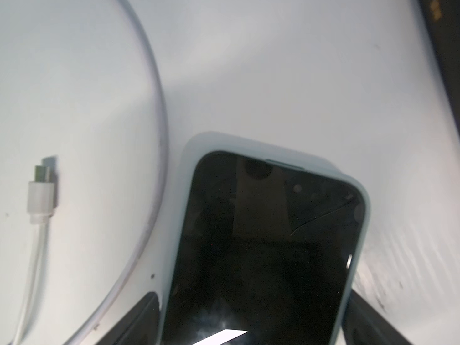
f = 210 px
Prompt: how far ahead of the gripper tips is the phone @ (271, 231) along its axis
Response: 7 millimetres.

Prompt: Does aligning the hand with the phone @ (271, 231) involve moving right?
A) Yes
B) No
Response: A)

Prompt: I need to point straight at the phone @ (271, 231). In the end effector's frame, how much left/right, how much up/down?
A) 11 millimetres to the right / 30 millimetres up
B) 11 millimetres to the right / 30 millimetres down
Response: A)

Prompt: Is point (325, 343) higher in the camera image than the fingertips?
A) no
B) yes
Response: A)

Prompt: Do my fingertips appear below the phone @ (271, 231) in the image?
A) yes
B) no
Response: A)

